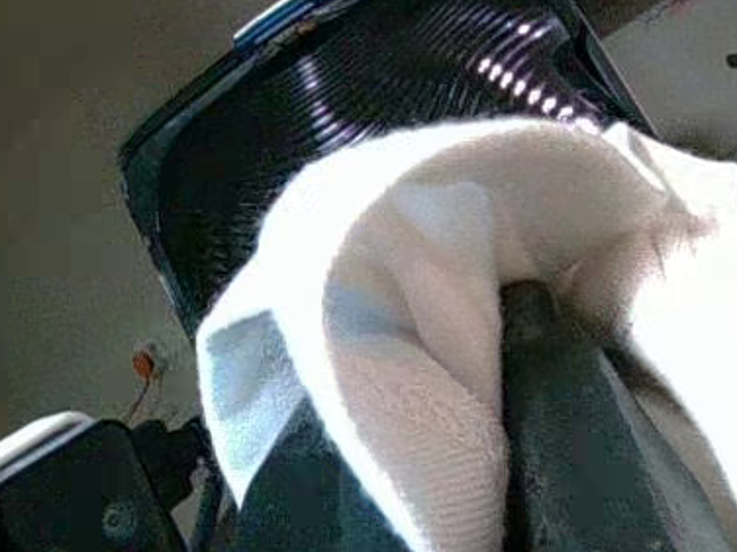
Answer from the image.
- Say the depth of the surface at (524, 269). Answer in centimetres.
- 8.7 cm.
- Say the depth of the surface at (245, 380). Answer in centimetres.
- 8.0 cm.
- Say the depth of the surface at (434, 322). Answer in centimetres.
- 7.1 cm.
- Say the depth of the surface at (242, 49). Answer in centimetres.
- 81.1 cm.
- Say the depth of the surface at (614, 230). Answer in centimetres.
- 9.0 cm.
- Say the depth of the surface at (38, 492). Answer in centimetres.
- 16.4 cm.
